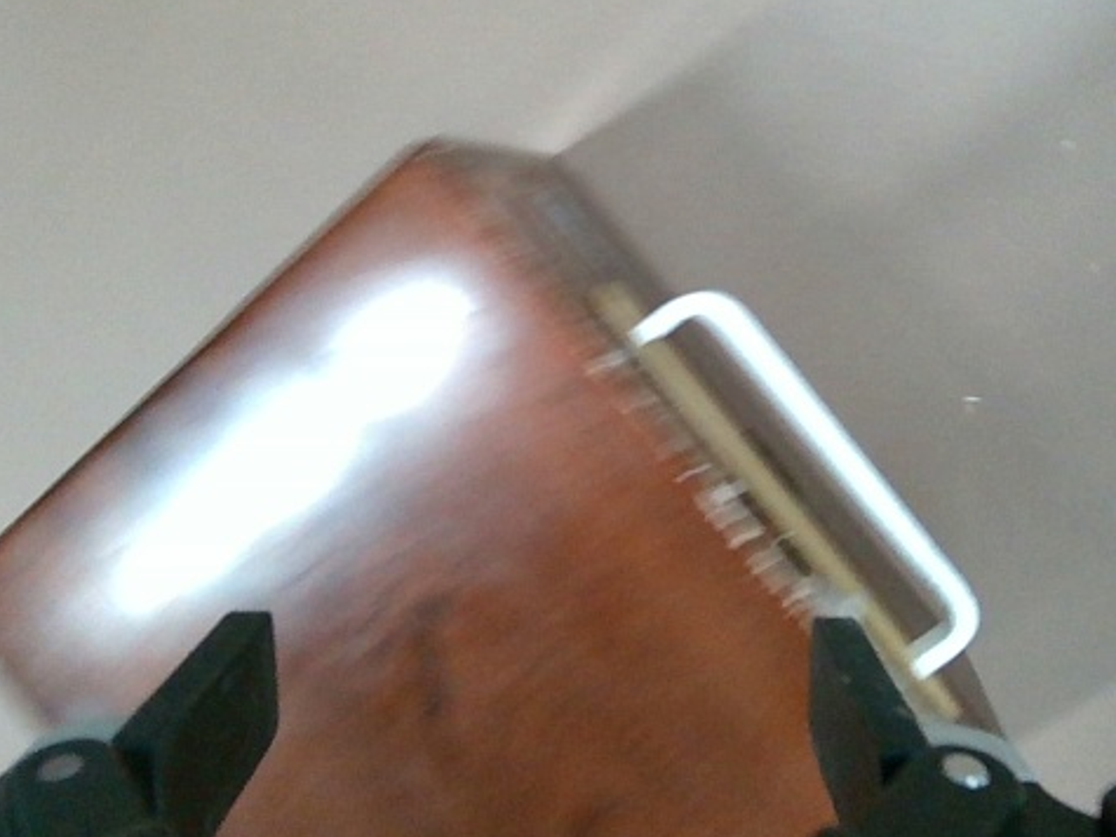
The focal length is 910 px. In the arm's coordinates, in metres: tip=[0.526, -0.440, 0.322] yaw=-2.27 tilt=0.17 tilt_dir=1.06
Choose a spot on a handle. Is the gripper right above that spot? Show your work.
Handle: pixel (720, 311)
Where the gripper would land: (632, 474)
Error right in the picture ≈ 0.025 m
Error up in the picture ≈ 0.045 m
Picture right, in the arm's axes = (cos(yaw), sin(yaw)) = (cos(-2.27), sin(-2.27)) = (-0.644, -0.765)
Picture up, in the arm's axes = (-sin(yaw), cos(yaw)) = (0.765, -0.644)
Move = error right × picture right + error up × picture up = 0.025 × (-0.644, -0.765) + 0.045 × (0.765, -0.644) = (0.018, -0.048) m
Goal = tip + move = (0.526, -0.440) + (0.018, -0.048) = (0.544, -0.488) m
Length of the move = √(0.018² + (-0.048)²) = 0.051 m
Lined up (within 0.02 m)? 0.051 ≥ 0.02, so no
